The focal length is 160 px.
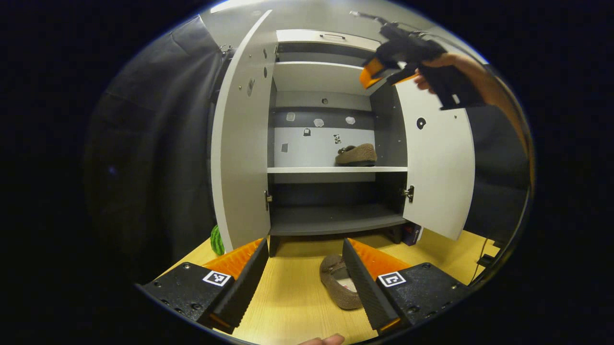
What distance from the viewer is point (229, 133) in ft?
0.572

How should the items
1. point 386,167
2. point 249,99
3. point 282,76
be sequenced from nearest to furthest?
point 249,99
point 386,167
point 282,76

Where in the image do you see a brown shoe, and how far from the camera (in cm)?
(357, 155), 48.7 cm

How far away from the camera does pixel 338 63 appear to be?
556mm

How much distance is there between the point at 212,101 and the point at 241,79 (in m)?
0.730

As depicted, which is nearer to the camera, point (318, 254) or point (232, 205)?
point (232, 205)

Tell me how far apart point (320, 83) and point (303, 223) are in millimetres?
648

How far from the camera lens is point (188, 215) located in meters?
0.524

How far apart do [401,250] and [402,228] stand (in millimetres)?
96

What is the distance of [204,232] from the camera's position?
0.592 metres

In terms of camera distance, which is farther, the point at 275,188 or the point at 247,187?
the point at 275,188

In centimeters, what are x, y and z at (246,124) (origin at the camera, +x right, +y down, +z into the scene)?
(-10.4, -9.8, 23.8)

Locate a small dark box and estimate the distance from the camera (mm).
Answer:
[412,234], 400 mm

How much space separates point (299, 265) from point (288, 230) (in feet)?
0.431

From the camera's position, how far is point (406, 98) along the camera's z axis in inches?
14.76

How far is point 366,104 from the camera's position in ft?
2.191

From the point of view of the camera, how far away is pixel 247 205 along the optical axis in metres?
0.241

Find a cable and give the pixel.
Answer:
(475, 272)

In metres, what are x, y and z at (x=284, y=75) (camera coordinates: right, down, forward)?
(-0.091, -0.458, 0.504)

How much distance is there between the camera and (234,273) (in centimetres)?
7.5
